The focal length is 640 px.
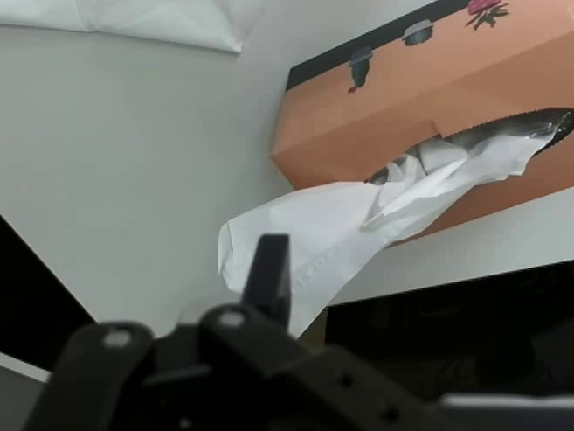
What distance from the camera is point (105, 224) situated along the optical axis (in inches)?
26.65

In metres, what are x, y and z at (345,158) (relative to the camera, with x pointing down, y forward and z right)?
(-0.038, 0.426, 0.039)

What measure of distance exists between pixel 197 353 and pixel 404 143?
31.9 centimetres

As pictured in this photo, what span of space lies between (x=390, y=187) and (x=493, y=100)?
8.3cm

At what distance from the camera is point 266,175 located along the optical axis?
1.997ft

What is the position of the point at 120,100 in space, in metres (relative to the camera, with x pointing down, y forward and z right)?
(-0.101, 0.572, -0.145)

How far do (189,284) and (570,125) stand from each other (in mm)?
465

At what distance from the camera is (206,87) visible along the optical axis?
0.55m

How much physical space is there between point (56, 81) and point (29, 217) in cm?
17.8

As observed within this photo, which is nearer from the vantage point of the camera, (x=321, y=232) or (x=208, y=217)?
(x=321, y=232)

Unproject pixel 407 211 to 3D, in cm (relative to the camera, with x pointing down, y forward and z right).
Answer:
(-0.2, 34.1, 6.5)

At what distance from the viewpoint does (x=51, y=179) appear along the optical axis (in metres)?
0.64

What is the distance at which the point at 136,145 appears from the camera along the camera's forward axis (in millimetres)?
603

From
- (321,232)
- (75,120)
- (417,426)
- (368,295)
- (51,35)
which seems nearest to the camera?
(417,426)

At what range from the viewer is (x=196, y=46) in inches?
20.67

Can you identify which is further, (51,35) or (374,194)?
(51,35)

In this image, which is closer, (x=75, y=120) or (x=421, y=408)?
(x=421, y=408)

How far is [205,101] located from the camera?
0.56m

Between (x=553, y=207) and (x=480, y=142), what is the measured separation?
23.4 centimetres

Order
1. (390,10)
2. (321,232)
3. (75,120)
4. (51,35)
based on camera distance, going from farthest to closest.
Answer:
(75,120)
(51,35)
(390,10)
(321,232)

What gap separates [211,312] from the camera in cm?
11.8

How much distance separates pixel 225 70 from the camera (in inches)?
21.17

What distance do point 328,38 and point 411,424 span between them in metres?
0.45
